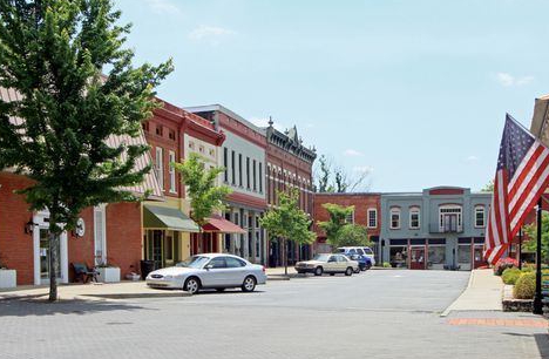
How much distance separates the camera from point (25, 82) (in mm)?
20672

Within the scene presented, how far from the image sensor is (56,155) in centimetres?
2139

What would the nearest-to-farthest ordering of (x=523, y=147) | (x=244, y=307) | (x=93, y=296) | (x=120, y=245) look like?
(x=523, y=147) → (x=244, y=307) → (x=93, y=296) → (x=120, y=245)

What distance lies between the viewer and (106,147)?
70.8 feet

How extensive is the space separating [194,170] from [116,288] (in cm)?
1173

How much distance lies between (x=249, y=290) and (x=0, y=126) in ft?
37.1

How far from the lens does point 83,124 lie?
69.5ft

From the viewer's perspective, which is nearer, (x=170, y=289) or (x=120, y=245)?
(x=170, y=289)

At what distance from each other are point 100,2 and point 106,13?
433 mm

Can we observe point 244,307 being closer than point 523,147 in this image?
No

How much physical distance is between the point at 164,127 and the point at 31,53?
19.6m

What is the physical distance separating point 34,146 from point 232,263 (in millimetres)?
9109

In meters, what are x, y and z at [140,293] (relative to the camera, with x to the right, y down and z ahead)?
(-4.32, 3.68, 25.05)

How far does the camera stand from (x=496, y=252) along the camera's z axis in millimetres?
10114

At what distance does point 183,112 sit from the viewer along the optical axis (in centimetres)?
4331

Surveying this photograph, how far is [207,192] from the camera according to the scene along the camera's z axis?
38811mm

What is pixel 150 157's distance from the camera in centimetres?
3635

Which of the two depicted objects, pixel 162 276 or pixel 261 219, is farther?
pixel 261 219

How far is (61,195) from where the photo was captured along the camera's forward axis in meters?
21.7

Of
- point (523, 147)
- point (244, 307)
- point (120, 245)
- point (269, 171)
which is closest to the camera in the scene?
point (523, 147)

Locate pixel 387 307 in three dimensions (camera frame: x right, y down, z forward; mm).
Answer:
(3163, 3589, 21660)

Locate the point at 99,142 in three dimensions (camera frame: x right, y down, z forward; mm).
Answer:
(-4864, -1025, 21557)

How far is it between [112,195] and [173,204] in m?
18.8
